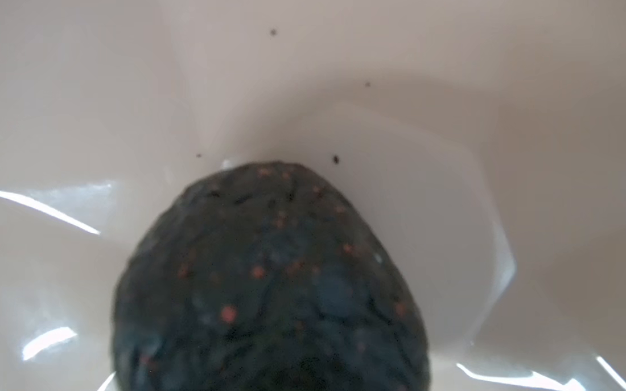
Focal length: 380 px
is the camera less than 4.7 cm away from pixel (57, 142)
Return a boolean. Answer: False
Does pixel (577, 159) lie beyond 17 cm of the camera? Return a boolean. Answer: False
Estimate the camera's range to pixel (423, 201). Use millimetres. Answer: 90 mm
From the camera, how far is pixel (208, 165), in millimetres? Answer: 91 mm
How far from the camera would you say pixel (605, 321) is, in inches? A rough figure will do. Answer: 4 in
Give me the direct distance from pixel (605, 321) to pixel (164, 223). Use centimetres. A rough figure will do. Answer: 10 cm
